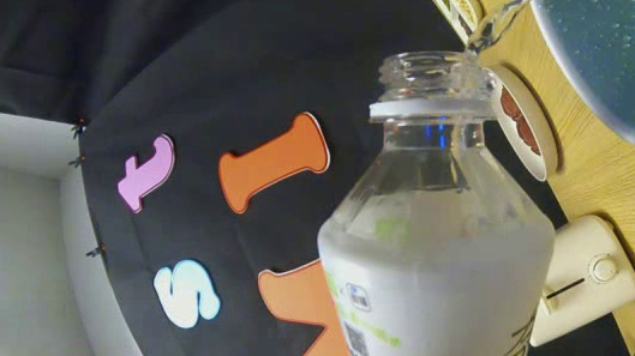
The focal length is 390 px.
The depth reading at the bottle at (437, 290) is 7.2 centimeters.
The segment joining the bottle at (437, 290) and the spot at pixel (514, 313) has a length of 2.2 centimeters.
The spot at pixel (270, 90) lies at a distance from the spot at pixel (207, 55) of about 31.1 centimeters.
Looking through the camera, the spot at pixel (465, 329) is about 7.4 centimeters away.
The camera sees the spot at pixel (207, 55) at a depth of 109.2 centimeters.
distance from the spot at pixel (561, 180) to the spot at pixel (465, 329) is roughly 54.3 centimeters
